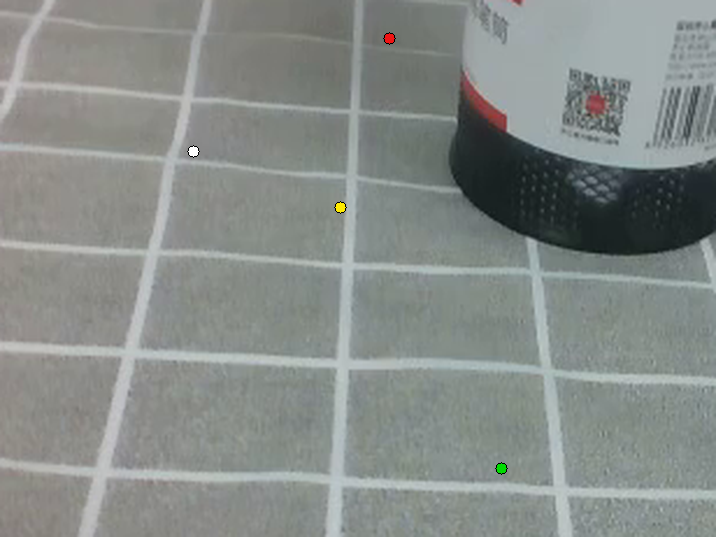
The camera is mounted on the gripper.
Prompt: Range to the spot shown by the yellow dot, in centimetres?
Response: Looks like 38.4cm.

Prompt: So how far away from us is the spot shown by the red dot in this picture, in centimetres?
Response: 46.4cm.

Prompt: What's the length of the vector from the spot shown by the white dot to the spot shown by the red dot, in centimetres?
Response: Roughly 9.3cm in a straight line.

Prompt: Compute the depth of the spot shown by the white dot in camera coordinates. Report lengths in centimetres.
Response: The camera is 40.2cm from the spot shown by the white dot.

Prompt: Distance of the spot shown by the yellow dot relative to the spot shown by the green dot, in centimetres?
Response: roughly 10.6cm

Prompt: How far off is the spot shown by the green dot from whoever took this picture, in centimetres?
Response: The camera is 30.4cm from the spot shown by the green dot.

